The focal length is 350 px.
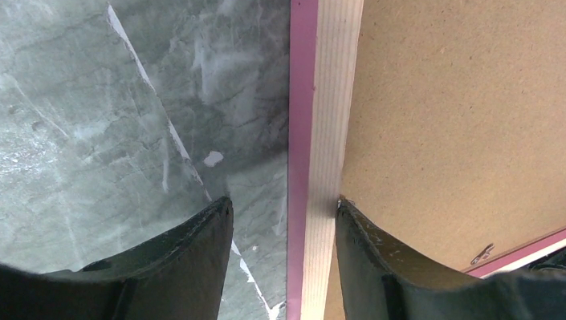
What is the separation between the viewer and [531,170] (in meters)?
0.230

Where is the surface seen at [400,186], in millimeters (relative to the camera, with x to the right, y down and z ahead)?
(64, 15, 187)

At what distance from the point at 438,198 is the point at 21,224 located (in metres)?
0.205

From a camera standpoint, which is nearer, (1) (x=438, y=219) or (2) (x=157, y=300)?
(2) (x=157, y=300)

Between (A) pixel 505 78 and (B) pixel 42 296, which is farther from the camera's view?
(A) pixel 505 78

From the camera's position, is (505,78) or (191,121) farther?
(505,78)

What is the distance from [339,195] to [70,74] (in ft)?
0.368

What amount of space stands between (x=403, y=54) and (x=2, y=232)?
16.2 centimetres

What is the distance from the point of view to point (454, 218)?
22.9 cm

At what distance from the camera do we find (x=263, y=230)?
17.2 centimetres

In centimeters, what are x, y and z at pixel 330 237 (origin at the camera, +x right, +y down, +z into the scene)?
(2.4, 4.0, 17.6)

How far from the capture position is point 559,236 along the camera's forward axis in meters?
0.314

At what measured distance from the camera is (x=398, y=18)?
12.9 centimetres

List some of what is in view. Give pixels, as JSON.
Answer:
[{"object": "small metal hanger", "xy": [482, 253]}]

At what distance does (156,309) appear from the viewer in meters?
0.071

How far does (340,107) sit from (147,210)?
0.282 ft

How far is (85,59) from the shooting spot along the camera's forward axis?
0.336 ft

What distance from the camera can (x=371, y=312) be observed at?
0.261ft
